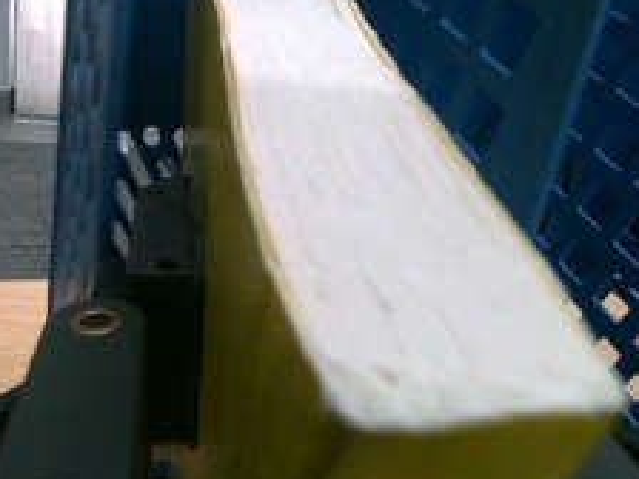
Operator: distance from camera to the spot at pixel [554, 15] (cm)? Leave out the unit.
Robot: 12.3
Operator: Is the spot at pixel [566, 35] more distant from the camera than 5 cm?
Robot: Yes.
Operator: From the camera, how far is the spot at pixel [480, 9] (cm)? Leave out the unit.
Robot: 14.3
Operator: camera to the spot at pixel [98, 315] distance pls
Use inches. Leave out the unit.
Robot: 3.0
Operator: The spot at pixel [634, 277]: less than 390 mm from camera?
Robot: Yes.
